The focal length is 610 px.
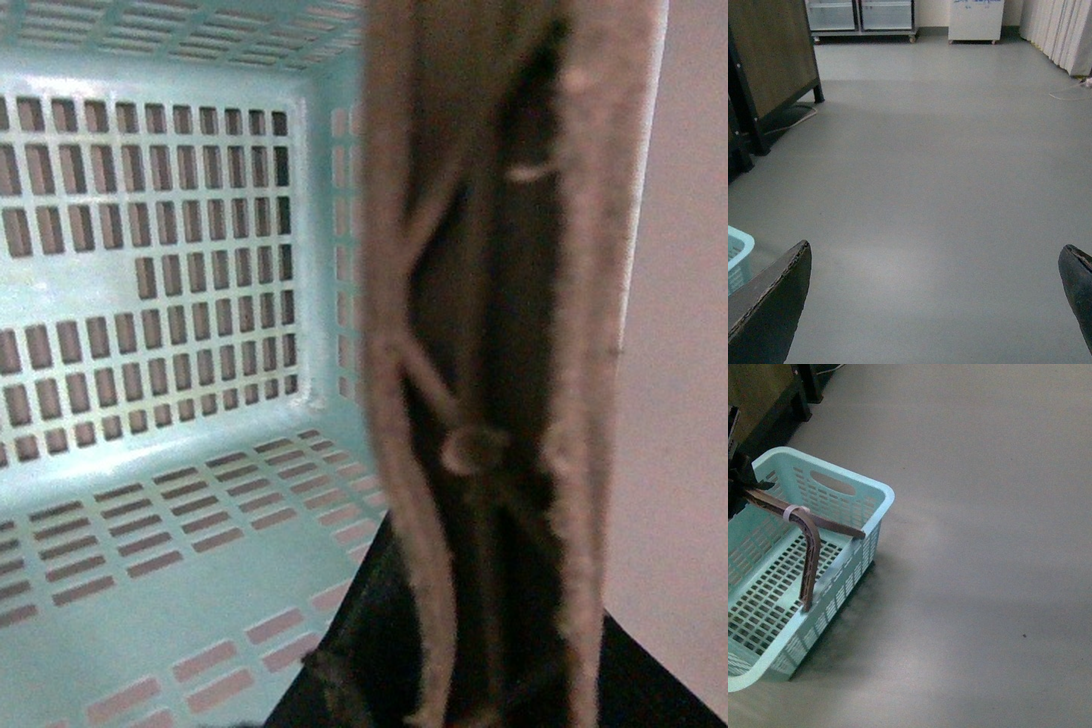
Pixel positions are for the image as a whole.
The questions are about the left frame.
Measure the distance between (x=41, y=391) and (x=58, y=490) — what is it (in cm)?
5.2

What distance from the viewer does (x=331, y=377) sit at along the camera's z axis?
38.1cm

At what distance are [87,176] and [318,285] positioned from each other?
134mm

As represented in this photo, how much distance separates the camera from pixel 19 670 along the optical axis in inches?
9.28

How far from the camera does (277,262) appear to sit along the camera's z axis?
1.168 feet

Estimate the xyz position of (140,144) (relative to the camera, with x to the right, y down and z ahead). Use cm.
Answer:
(-11.0, -10.8, 30.2)

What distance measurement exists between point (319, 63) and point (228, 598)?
263 mm

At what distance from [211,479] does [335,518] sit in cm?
7.5

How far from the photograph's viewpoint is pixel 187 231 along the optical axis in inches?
12.79

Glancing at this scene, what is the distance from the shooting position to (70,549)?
0.294 meters

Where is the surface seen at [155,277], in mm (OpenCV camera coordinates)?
(-109, -46, 322)

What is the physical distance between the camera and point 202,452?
0.354 metres

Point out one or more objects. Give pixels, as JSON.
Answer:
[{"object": "blurred upright bar", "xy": [478, 380]}]

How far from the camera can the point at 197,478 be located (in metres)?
0.344

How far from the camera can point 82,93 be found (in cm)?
28.2
